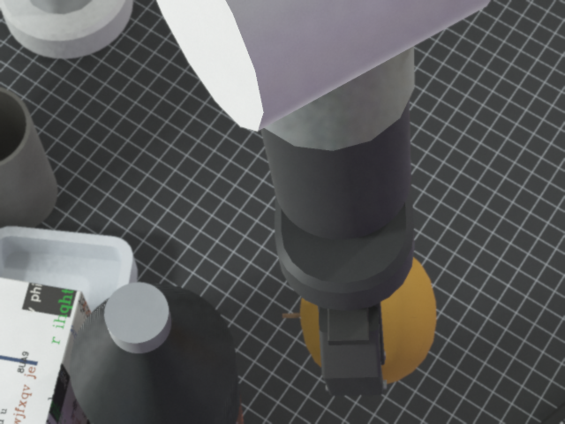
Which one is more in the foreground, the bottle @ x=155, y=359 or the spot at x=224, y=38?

The spot at x=224, y=38

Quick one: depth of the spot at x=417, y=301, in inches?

23.4 inches

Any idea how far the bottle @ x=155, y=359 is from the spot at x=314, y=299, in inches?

4.1 inches

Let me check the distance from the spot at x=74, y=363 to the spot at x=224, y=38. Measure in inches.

11.9 inches

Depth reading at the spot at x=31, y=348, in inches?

26.2 inches

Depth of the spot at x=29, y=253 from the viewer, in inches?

34.6 inches

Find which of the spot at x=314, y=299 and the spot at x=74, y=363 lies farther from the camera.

The spot at x=74, y=363

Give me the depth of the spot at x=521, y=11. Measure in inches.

38.4 inches

